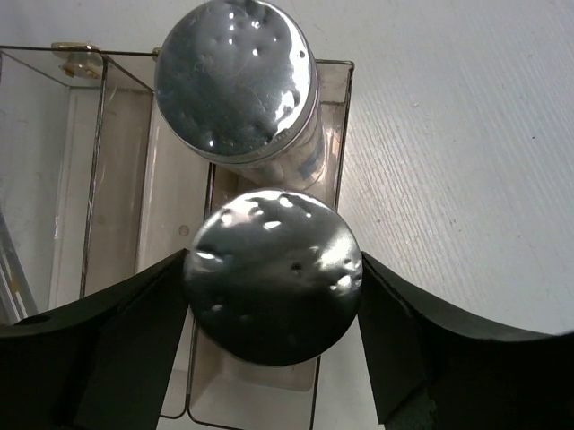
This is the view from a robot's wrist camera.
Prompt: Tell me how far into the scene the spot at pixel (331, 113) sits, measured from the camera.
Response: It's about 26.5 centimetres away.

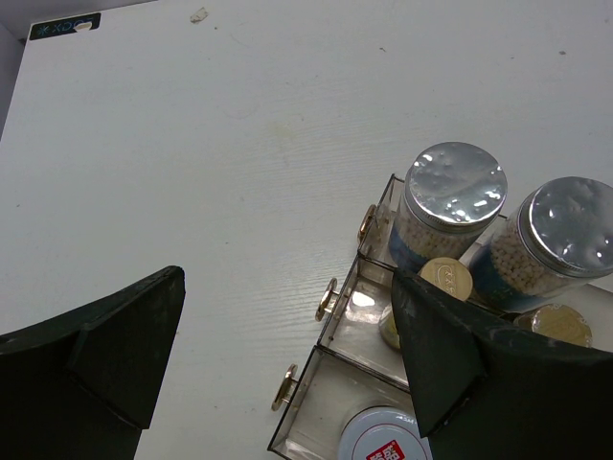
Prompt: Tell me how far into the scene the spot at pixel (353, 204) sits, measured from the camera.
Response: It's about 39.1 centimetres away.

